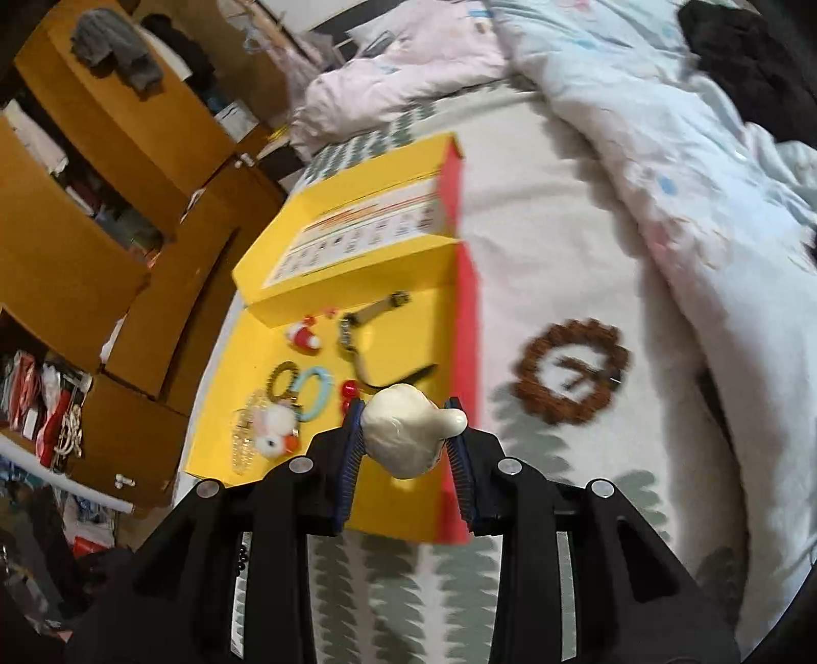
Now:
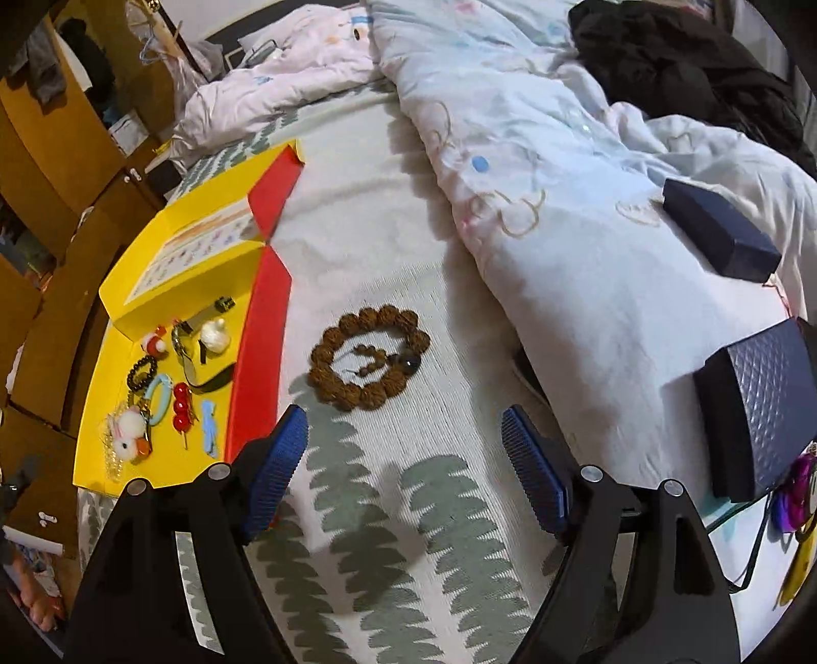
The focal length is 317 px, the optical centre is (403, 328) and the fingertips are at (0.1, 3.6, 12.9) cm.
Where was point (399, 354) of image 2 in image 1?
[604, 370]
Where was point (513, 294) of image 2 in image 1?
[713, 324]
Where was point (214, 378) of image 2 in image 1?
[402, 378]
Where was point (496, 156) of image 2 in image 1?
[678, 178]
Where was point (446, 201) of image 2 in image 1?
[631, 217]
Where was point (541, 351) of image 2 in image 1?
[734, 379]
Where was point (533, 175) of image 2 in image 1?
[713, 203]
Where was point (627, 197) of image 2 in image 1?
[782, 235]
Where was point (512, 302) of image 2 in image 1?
[712, 331]
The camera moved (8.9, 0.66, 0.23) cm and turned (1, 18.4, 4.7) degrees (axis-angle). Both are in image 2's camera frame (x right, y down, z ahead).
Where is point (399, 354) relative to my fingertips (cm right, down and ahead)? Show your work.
Match in image 1: (604, 370)
Lens distortion: too large to triangulate
Depth ≈ 24.4 cm
Right of the camera = (x - centre x) * depth / focal length = (399 - 403) * 24.4 / 317 = -0.3 cm
Down from the camera = (y - centre y) * depth / focal length = (354 - 328) * 24.4 / 317 = 2.0 cm
Offset = (right, down, depth) - fingertips = (-0.3, 2.0, 24.4) - (0.1, 3.6, 12.9) = (-0.4, -1.6, 11.5) cm
Between the fingers? no
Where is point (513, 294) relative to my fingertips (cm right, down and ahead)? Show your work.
Match in image 1: (713, 324)
Lens distortion: too large to triangulate
Depth ≈ 19.8 cm
Right of the camera ≈ 7.2 cm
Down from the camera ≈ -2.2 cm
Offset = (right, down, depth) - fingertips = (7.2, -2.2, 19.8) - (0.1, 3.6, 12.9) = (7.1, -5.8, 6.9) cm
Between the fingers? no
